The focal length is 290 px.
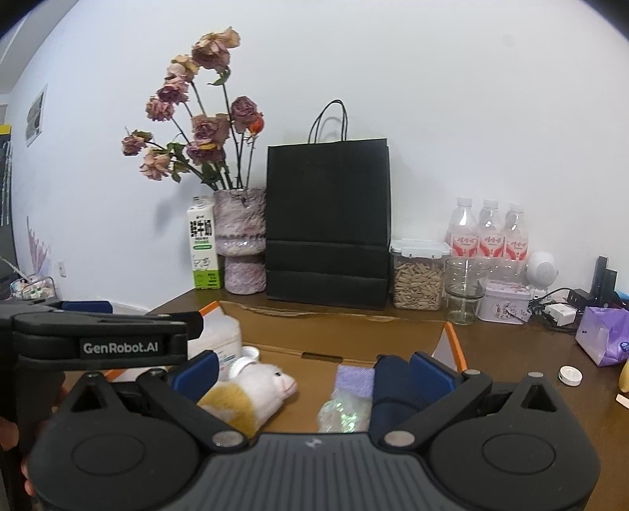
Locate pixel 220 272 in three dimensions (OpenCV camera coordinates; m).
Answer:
(-0.237, -0.026, 0.706)

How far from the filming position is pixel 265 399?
258 mm

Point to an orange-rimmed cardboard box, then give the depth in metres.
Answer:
(452, 334), 0.301 metres

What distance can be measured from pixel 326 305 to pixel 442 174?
1.233 ft

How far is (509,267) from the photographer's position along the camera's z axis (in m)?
0.514

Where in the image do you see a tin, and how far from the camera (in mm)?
[505, 309], 467 mm

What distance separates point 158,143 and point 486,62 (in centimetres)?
93.7

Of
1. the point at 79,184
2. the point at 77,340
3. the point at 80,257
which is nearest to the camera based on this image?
the point at 77,340

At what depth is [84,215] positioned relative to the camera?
0.962 metres

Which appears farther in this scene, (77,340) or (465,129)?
(465,129)

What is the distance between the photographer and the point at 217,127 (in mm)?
473

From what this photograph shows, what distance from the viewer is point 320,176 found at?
53.8 cm

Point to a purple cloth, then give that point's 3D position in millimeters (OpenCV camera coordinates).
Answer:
(356, 379), at (43, 101, 293)

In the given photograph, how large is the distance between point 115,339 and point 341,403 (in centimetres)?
18.1

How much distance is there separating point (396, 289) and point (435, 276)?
0.081 meters

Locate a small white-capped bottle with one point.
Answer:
[250, 353]

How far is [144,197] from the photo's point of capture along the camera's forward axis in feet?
2.692

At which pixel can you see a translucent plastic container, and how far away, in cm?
[220, 338], 30.6 cm

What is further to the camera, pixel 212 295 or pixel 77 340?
pixel 212 295

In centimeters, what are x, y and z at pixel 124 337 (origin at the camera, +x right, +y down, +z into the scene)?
(-9.3, 2.6, 11.8)

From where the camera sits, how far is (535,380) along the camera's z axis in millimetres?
72

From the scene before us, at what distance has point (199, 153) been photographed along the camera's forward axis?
492 millimetres

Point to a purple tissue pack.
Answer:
(604,334)
